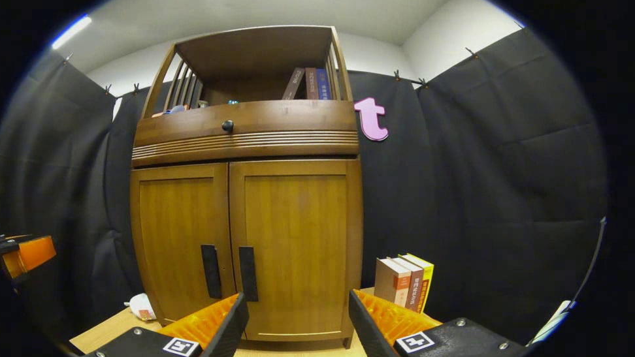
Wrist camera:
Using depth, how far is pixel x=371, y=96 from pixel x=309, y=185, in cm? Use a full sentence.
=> distance from pixel x=371, y=96 to pixel x=309, y=185 is roughly 99.6 centimetres
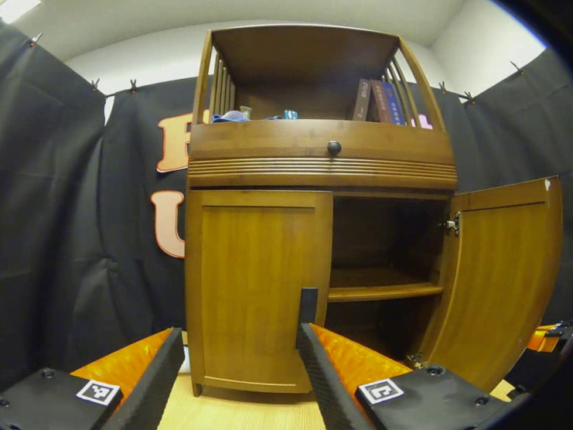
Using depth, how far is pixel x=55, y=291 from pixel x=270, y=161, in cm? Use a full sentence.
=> distance from pixel x=55, y=291 to pixel x=270, y=161 is roughly 97.8 centimetres
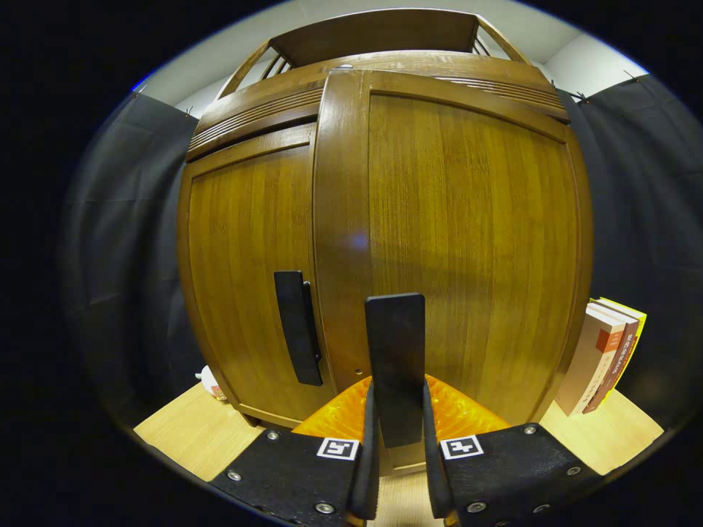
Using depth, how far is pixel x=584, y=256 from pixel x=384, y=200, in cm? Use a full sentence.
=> distance from pixel x=584, y=256 to pixel x=384, y=200 is roughly 23.0 centimetres
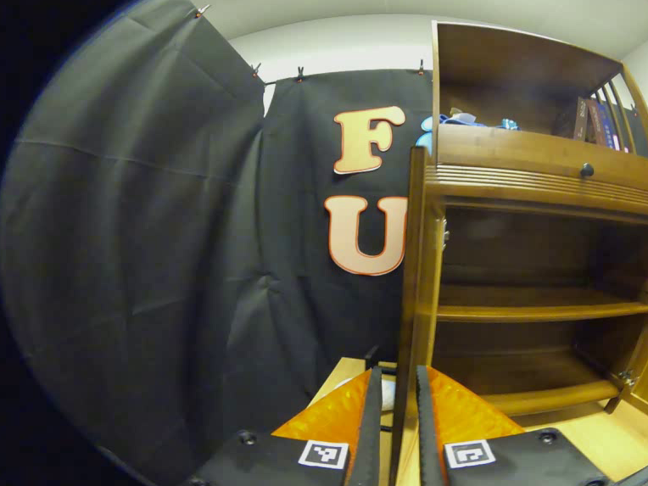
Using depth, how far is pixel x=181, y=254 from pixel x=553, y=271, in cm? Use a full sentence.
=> distance from pixel x=181, y=254 to pixel x=553, y=271 is roughly 113.6 centimetres
